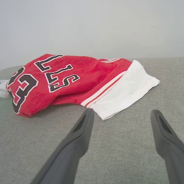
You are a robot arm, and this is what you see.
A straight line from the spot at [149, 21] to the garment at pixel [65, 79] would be 385 mm long.
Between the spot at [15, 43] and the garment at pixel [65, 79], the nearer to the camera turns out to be the garment at pixel [65, 79].
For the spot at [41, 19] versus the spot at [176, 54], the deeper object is the spot at [41, 19].
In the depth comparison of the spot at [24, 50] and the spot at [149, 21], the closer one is the spot at [149, 21].
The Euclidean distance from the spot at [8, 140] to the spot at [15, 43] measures 638 mm.
